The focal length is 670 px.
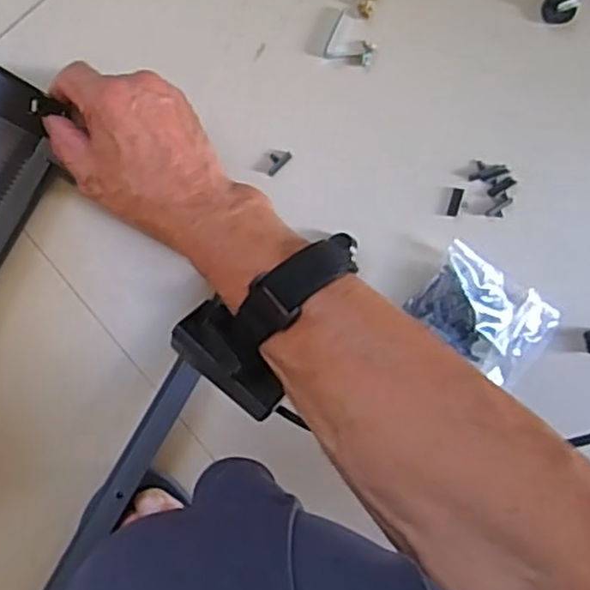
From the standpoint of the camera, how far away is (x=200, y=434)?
483mm

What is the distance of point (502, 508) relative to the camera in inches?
11.05

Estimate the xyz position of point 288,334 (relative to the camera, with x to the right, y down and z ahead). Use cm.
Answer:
(-0.7, 1.8, 33.5)

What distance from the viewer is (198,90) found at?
445mm

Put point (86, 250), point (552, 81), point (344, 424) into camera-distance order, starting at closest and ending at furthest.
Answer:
point (344, 424) → point (86, 250) → point (552, 81)

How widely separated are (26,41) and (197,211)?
7.20 inches

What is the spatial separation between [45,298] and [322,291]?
21.3 centimetres

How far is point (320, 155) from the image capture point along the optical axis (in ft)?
1.56

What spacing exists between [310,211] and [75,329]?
183 millimetres

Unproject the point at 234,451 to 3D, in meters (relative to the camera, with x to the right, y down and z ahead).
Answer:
(-0.047, 0.108, 0.481)

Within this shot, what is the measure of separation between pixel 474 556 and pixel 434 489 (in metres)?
0.03

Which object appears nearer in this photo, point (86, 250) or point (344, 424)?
point (344, 424)

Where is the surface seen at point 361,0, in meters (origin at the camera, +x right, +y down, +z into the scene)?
(0.039, -0.199, 0.464)

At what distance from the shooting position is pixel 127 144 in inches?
14.14

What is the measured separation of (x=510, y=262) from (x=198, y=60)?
0.26m

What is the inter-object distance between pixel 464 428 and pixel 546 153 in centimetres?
29.2

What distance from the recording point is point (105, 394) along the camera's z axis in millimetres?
467

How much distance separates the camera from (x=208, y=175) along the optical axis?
1.219ft

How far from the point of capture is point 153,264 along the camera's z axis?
1.501 ft

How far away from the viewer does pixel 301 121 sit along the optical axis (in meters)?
0.47

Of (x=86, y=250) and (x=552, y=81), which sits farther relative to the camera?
(x=552, y=81)

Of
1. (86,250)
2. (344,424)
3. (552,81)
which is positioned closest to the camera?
(344,424)
